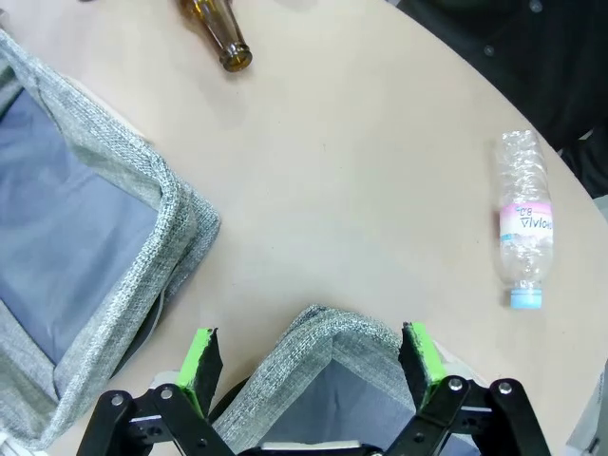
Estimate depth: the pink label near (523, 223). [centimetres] 27.3 cm.
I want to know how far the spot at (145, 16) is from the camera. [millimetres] 285 mm.
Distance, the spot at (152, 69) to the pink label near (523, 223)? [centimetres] 37.9 cm.
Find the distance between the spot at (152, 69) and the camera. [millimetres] 277 mm.
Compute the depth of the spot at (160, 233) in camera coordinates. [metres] 0.155 m.
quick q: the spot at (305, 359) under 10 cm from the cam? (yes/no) No.
